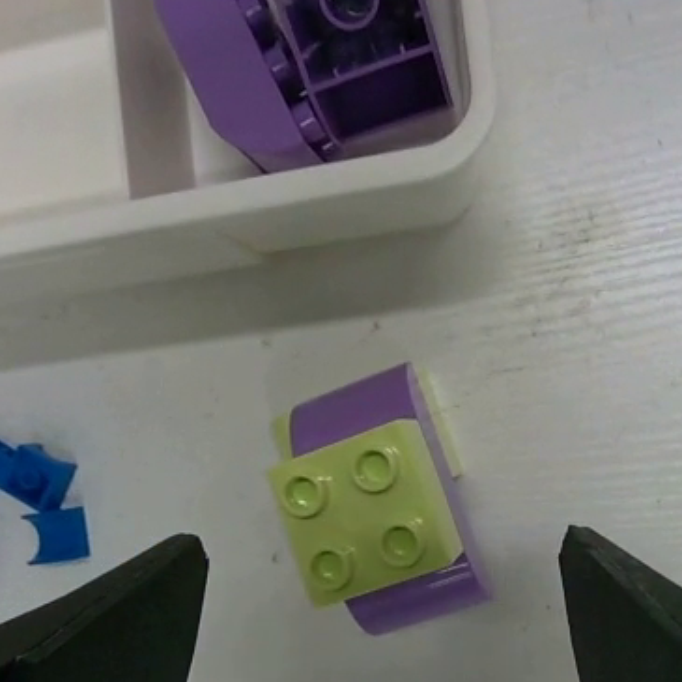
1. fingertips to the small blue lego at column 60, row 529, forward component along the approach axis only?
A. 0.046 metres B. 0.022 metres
A. 0.046 metres
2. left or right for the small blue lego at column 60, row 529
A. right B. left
B. left
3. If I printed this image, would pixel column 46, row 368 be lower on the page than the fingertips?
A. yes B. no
B. no
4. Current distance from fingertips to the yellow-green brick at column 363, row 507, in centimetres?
0.9 centimetres
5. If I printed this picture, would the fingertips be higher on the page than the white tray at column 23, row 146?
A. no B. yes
A. no
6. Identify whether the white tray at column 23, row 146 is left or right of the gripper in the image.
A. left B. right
A. left
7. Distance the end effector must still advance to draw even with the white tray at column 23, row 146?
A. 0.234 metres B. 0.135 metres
B. 0.135 metres
